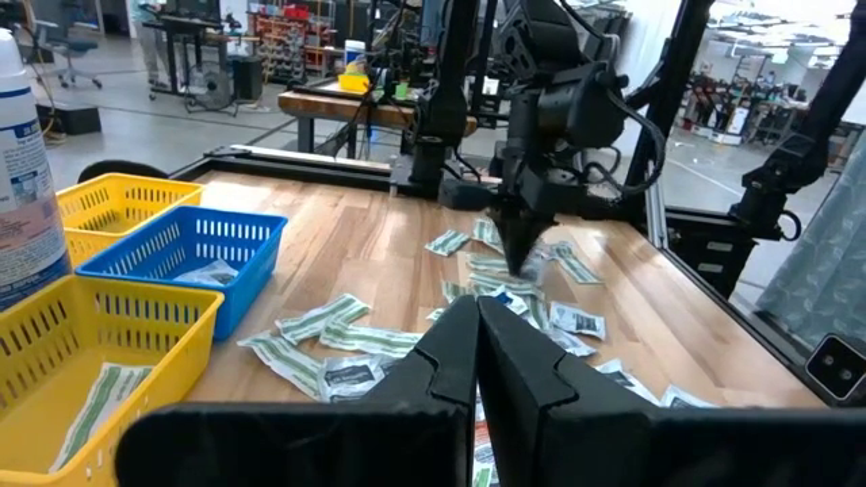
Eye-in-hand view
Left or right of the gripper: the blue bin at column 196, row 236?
left

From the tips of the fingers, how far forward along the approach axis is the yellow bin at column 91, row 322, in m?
around 0.18 m

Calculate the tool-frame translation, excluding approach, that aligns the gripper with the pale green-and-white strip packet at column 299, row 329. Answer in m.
left: 0.13 m / down: 0.14 m

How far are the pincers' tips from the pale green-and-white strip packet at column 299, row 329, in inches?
around 12 in

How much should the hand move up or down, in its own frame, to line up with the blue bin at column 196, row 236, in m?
down: 0.09 m

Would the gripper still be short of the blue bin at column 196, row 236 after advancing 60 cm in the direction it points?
no

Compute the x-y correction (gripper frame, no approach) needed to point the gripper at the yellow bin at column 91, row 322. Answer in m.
left: 0.26 m / down: 0.10 m

